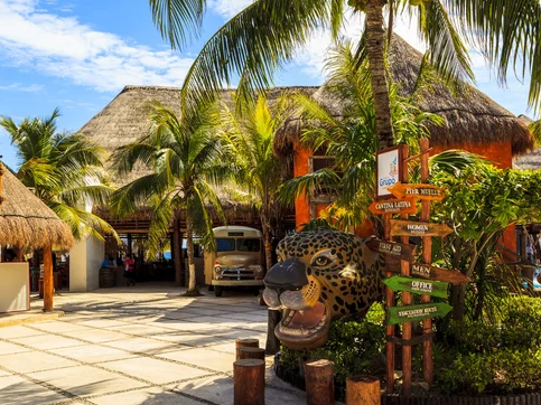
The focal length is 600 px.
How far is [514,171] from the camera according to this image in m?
5.66

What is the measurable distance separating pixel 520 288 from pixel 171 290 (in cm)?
1488

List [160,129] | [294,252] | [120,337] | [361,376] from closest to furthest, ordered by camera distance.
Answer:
[361,376]
[294,252]
[120,337]
[160,129]

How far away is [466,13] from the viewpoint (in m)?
6.43

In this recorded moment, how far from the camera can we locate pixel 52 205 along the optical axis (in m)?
16.3

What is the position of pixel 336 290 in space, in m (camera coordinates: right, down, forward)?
(0.68, 0.90, 6.12)

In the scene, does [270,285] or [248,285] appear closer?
[270,285]

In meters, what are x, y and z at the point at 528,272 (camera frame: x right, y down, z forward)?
(5.36, 1.46, 12.57)

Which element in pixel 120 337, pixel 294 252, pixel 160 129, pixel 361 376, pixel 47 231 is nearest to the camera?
pixel 361 376

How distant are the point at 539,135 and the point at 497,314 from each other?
917cm

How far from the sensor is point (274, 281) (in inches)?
222

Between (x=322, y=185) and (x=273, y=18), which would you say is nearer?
(x=273, y=18)

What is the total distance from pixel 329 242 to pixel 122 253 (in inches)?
1014

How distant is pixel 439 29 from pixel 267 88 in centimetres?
255

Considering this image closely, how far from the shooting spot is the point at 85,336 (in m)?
9.89

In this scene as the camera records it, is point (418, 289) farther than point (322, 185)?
No

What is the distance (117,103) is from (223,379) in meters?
20.6

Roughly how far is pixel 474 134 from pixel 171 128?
25.4 feet

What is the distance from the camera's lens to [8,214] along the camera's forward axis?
11.8 meters

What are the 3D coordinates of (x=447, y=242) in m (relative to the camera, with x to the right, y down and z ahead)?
(1.93, 0.43, 6.57)

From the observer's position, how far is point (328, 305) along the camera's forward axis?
6067mm

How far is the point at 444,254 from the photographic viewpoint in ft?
20.1

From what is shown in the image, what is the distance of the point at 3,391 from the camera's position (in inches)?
240
